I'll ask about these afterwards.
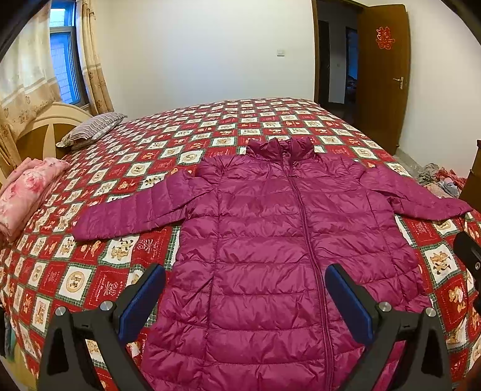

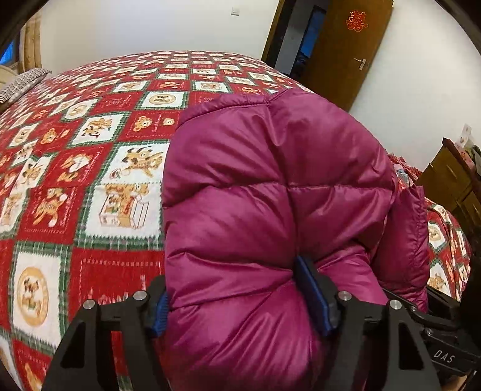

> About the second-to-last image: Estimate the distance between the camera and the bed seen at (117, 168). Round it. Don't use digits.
fifty-eight centimetres
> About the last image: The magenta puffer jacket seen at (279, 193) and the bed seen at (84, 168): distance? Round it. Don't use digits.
twenty-one centimetres
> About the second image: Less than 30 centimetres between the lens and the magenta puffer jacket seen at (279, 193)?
yep
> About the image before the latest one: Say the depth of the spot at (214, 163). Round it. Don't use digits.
forty-six centimetres
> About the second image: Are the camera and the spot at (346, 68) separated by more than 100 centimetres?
yep
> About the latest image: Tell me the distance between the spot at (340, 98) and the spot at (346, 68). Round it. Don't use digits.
thirty-nine centimetres
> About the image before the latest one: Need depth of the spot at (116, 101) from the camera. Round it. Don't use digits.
one hundred fifty-six centimetres
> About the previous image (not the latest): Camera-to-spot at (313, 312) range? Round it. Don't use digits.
nineteen centimetres
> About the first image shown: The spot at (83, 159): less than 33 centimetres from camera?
nope
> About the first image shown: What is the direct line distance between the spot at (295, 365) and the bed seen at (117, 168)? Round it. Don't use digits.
seventy-two centimetres
